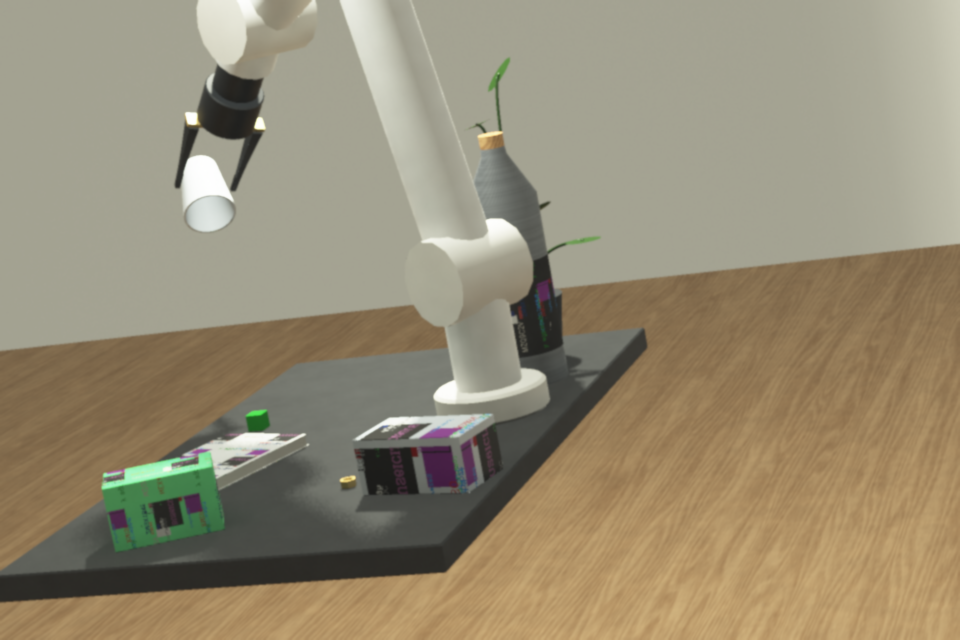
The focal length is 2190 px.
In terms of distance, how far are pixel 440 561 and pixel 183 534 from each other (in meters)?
0.325

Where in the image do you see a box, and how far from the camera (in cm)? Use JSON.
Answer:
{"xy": [162, 502], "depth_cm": 229.7}

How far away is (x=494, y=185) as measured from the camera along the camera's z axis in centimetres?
264.2

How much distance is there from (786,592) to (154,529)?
2.019 meters

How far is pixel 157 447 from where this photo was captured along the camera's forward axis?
6.099 m

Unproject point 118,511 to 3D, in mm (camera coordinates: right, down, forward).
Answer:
(-378, 200, 2292)

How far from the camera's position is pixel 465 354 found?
2.552 meters

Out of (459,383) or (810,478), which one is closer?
(459,383)

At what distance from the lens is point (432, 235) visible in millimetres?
2537

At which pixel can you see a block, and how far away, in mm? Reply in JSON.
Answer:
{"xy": [257, 421], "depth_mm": 2714}

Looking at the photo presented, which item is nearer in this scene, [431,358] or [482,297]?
[482,297]

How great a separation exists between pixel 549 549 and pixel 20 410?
9.298 feet

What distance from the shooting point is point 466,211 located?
2532 mm

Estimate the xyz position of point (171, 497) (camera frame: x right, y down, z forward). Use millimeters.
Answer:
(-323, 186, 2297)

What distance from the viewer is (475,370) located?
2552 mm

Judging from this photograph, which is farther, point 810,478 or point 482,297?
point 810,478

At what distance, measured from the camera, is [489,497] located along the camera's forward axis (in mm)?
2269

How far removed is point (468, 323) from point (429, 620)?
6.033ft

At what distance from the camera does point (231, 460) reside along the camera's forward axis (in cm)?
253.8
